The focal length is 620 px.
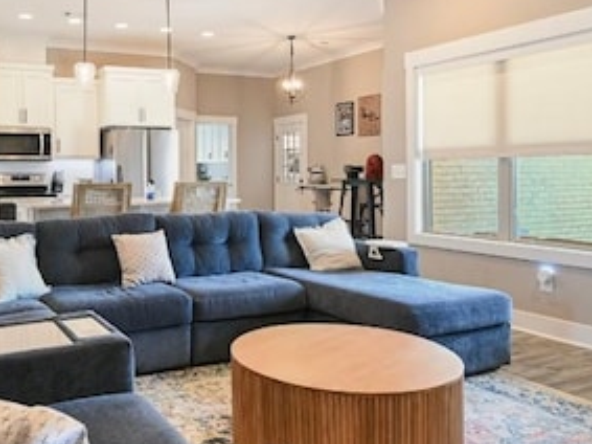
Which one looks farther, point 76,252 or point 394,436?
point 76,252

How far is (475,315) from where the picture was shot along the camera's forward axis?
362 cm

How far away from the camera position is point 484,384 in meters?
3.56

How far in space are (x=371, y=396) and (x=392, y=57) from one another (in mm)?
4063

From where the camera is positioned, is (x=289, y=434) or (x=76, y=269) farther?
(x=76, y=269)

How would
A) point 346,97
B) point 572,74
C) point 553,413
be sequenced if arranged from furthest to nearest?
point 346,97 → point 572,74 → point 553,413

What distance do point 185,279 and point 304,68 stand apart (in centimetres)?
621

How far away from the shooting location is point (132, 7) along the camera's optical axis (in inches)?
245

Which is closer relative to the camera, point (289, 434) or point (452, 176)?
point (289, 434)

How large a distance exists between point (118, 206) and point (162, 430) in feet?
11.2

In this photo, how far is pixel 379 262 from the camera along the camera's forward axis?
4.48m

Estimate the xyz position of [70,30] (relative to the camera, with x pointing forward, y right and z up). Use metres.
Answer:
(7.05, -2.74, 2.32)

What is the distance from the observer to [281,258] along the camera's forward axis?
4.54m

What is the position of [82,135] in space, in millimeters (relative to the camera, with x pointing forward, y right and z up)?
(7442, -2698, 1096)

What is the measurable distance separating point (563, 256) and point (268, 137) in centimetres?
631

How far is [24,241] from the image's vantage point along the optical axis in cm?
344

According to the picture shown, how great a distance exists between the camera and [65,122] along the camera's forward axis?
23.9 ft

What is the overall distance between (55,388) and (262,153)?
8.30 meters

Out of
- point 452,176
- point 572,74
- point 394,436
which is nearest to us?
point 394,436

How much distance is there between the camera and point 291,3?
6.43m

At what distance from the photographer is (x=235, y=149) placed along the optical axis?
9.82 m

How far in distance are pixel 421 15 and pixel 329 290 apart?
2.70 m

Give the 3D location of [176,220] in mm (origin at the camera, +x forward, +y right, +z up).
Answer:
(4171, -828, 11)
